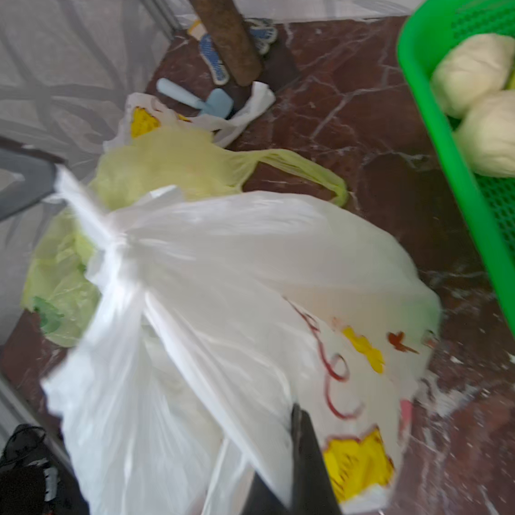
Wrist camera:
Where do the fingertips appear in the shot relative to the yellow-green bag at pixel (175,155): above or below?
below
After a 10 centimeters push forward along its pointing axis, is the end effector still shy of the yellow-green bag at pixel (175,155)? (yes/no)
yes
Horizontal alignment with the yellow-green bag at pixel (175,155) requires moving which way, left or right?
left
